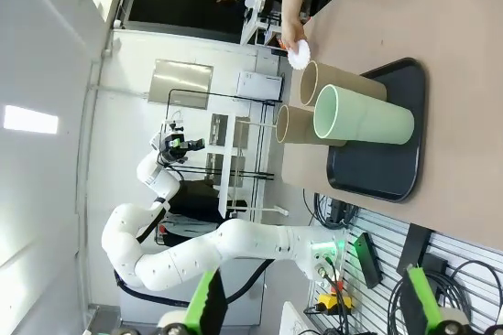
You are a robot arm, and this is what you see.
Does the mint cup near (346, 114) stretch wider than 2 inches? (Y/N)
Y
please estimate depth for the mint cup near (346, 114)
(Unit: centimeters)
Around 47.9 centimeters
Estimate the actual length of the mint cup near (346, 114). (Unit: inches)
Around 6.7 inches
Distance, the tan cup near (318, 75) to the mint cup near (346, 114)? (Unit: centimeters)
Around 12.1 centimeters
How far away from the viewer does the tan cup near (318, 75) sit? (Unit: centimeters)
Around 55.4 centimeters
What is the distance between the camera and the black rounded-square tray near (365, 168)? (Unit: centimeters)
Around 68.4 centimeters
